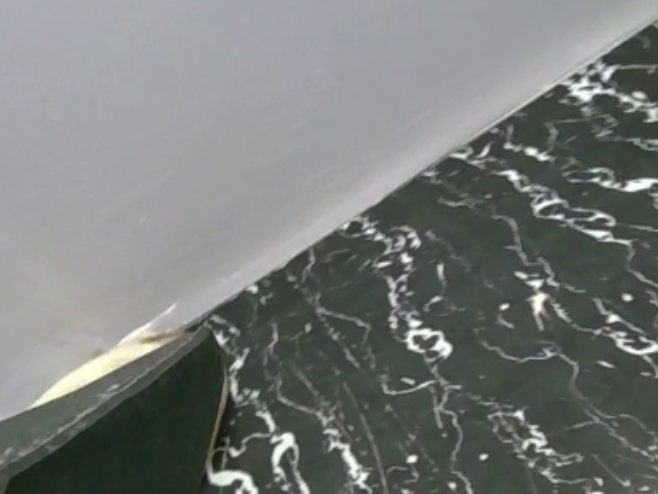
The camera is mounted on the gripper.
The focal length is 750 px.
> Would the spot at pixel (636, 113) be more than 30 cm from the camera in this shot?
yes
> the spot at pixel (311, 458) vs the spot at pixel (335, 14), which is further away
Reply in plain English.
It would be the spot at pixel (335, 14).
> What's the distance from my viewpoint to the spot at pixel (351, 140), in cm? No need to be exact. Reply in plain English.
Somewhere near 69 cm.
